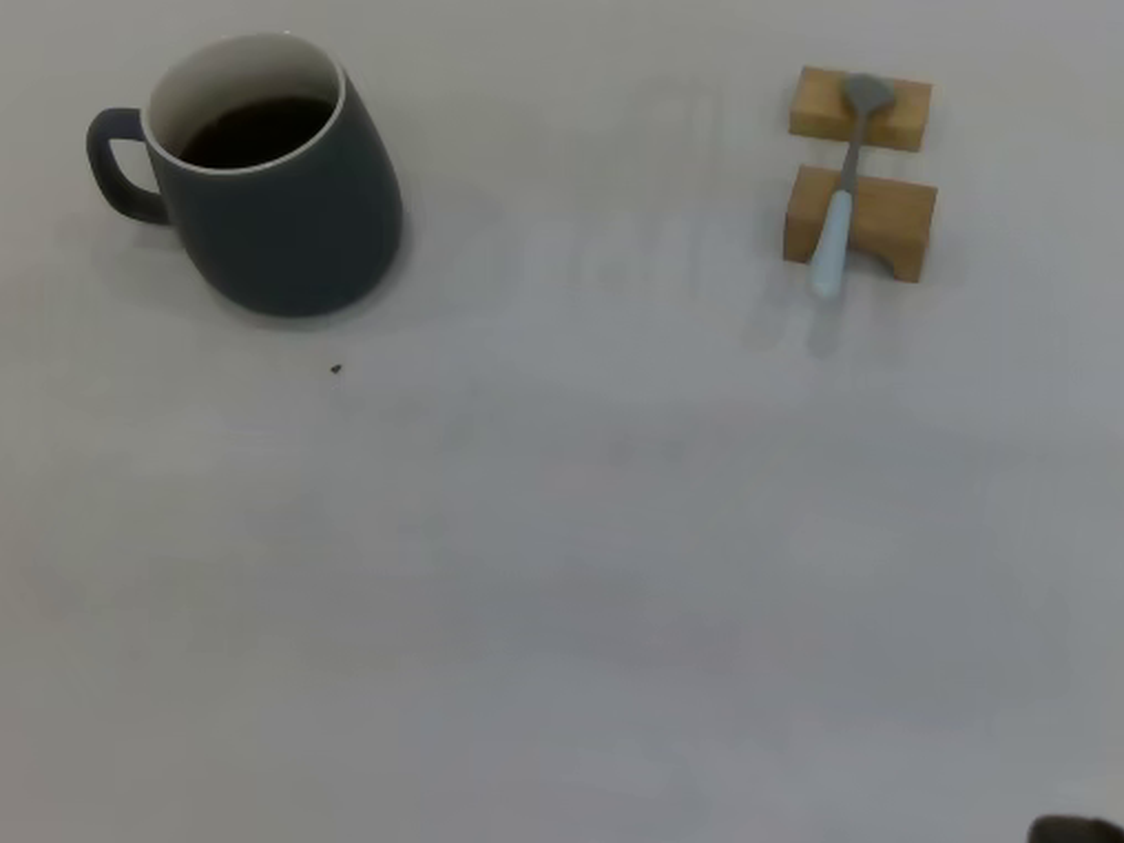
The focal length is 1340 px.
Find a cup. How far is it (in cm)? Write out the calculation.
Position in the image: (275, 198)
Edges: (180, 238), (371, 117)
Apparent size = √((371 - 180)² + (238 - 117)²) = 226 px
True size ≈ 9.0 cm
Depth = focal length · true size / apparent size = 1340 · 9.0 / 226 = 53.4 cm
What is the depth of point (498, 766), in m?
0.478
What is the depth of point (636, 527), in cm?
52.2
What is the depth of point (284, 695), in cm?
49.4
